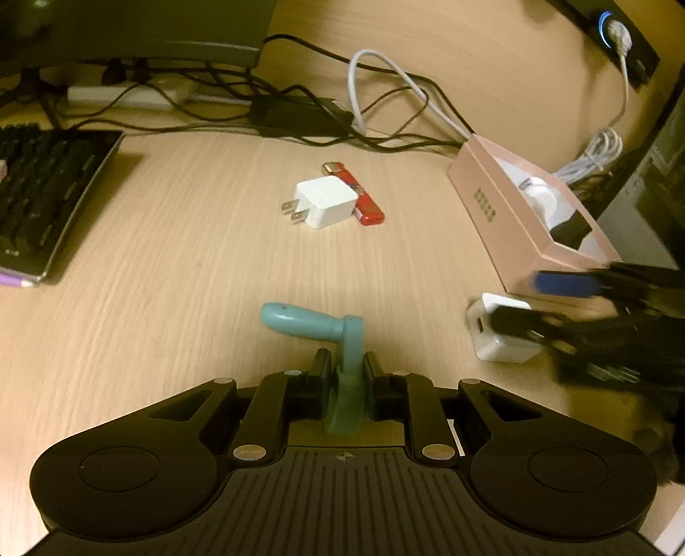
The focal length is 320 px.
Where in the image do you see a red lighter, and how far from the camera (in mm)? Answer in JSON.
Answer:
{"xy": [364, 201], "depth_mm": 270}

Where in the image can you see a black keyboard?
(39, 193)

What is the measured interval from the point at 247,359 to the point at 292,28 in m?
0.371

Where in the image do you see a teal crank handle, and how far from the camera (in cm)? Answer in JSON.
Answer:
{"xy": [313, 321], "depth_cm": 16.9}

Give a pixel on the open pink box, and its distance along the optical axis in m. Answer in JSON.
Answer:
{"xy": [484, 201], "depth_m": 0.313}

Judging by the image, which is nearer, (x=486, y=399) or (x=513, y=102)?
(x=486, y=399)

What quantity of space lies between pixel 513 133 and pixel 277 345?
17.70 inches

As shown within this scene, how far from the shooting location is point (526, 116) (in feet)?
1.212

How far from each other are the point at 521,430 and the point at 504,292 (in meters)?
0.239

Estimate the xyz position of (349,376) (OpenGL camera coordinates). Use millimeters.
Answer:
(2, -40, -133)

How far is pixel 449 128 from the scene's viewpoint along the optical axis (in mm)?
401

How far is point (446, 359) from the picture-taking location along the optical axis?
20.3 cm

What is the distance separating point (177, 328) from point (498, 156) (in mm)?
408

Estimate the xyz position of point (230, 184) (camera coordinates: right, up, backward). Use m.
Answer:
(-0.095, 0.083, -0.247)

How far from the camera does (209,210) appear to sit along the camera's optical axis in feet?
0.728

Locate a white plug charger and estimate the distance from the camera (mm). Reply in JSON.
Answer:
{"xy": [328, 201], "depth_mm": 235}

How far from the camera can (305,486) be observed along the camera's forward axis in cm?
5.1

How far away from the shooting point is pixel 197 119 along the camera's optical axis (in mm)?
298

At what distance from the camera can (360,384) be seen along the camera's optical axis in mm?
130

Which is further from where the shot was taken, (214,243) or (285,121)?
(285,121)

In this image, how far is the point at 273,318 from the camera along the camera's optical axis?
0.170m

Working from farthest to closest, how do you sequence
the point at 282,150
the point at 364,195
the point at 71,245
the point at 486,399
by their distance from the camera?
the point at 282,150
the point at 364,195
the point at 71,245
the point at 486,399
